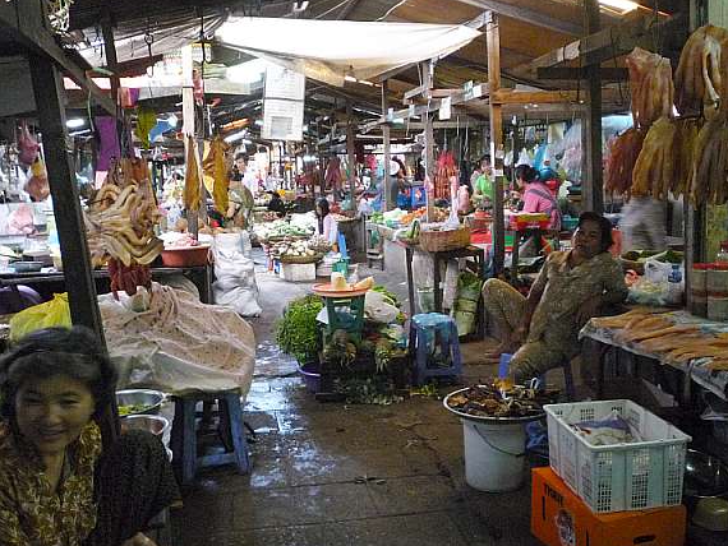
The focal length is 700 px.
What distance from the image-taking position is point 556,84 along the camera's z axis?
36.9 ft

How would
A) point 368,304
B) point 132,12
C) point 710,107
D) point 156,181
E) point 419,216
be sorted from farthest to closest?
1. point 156,181
2. point 419,216
3. point 368,304
4. point 132,12
5. point 710,107

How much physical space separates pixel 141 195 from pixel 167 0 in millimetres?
1316

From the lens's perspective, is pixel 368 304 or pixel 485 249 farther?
pixel 485 249

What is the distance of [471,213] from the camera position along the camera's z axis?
12679 millimetres

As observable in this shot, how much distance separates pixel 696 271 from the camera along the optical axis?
4.13 metres

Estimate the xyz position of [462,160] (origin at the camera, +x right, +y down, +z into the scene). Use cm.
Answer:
(259, -296, 1833)

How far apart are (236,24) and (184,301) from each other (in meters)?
3.41

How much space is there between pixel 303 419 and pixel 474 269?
401 centimetres

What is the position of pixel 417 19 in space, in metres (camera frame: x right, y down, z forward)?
(0.74, -3.53, 9.75)

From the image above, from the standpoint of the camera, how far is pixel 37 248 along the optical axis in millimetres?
7497

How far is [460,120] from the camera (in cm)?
1472

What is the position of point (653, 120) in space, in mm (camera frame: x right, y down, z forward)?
(1659, -875, 4016)

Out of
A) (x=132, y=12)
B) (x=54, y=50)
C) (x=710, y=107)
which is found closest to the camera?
(x=54, y=50)

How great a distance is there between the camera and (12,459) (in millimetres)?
2089

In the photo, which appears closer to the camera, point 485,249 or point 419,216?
point 485,249

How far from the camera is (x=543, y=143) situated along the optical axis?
15.1 metres

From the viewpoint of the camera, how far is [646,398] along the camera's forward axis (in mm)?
5092

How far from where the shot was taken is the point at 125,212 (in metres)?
4.37

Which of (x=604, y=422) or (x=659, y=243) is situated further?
(x=659, y=243)

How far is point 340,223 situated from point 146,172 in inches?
469

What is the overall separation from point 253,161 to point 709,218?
101 ft

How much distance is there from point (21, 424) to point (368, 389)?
4415 millimetres
